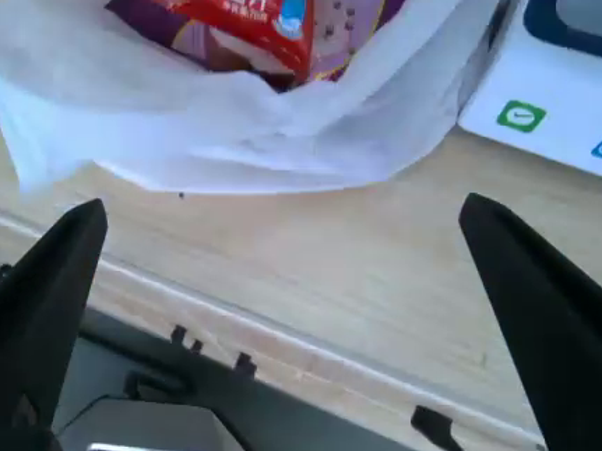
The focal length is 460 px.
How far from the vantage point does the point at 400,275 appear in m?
0.230

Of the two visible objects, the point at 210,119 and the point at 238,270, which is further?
the point at 238,270

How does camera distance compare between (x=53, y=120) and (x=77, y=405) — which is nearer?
(x=53, y=120)

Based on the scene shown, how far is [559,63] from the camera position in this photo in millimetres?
212

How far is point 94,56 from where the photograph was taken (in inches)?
6.32

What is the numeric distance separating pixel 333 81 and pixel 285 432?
0.955m

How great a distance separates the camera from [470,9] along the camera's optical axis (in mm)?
219

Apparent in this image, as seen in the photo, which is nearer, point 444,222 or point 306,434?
point 444,222

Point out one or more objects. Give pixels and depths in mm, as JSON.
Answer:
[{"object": "scanner box", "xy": [590, 106], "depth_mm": 222}, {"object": "bag", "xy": [225, 120], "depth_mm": 170}]

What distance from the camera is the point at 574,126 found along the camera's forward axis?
231mm

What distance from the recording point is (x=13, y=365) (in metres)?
0.068

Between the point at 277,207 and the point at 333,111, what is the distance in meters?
0.070

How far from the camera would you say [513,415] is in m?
0.213

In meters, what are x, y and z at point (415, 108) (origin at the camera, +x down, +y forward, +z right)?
(-0.058, 0.234, 0.055)

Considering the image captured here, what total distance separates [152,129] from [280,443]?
0.968m

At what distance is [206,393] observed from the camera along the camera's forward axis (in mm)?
1007

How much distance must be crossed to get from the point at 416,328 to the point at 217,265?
100 millimetres

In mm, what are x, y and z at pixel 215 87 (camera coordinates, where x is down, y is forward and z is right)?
(-51, 168, -32)
